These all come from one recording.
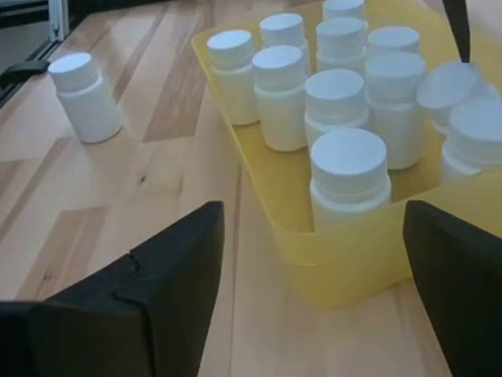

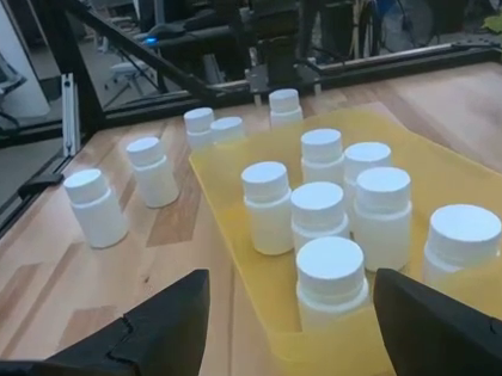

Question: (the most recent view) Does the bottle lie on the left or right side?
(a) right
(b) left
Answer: a

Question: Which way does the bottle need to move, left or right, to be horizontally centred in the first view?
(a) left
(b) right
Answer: a

